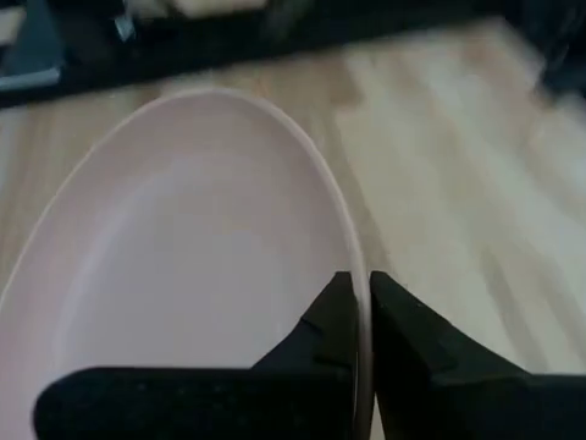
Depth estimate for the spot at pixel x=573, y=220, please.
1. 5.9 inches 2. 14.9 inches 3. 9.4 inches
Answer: 3. 9.4 inches
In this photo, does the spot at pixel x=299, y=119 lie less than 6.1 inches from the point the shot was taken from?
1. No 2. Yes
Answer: 1. No
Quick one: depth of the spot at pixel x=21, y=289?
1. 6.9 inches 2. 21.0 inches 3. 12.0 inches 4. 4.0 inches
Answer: 1. 6.9 inches
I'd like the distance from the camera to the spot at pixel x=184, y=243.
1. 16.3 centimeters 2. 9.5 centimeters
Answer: 1. 16.3 centimeters
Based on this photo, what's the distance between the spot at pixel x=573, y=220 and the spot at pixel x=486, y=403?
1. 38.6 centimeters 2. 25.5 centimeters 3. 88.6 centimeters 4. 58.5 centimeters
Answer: 2. 25.5 centimeters
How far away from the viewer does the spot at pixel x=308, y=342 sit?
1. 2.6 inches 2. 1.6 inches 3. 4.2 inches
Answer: 1. 2.6 inches
